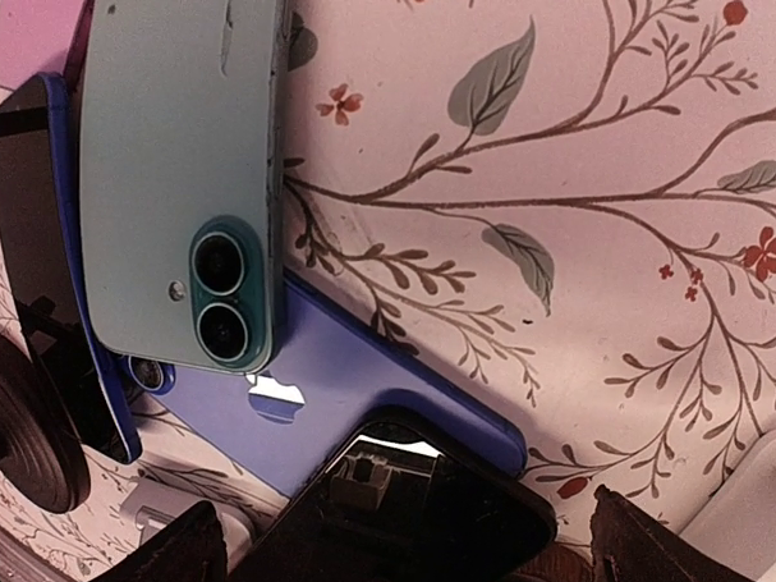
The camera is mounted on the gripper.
**With 10 centimeters more along my pointing direction, would I still be short of the teal phone at pixel x=178, y=165?**
No

**Would you say the blue phone at pixel x=361, y=402 is left or right of the gripper?**
Left.

**how far to the white stand at pixel x=760, y=493 from gripper tips in each direction**
About 12.8 centimeters to the right, 2.2 centimeters down and 0.8 centimeters forward.

**To get the blue phone at pixel x=361, y=402 straight ahead of the gripper, up or down in its camera view?**
Move up in the image.

**How far to go forward till I'm level with the black phone at pixel x=400, y=518?**
2.1 centimeters.

**Robot, how far forward along the gripper's pointing direction is the blue phone at pixel x=361, y=402 from your fingertips?**
Around 3.5 centimeters to go.

**To point directly at the teal phone at pixel x=178, y=165, which way does the arm need to shift in the wrist camera view, upward or downward?**
Should be up.

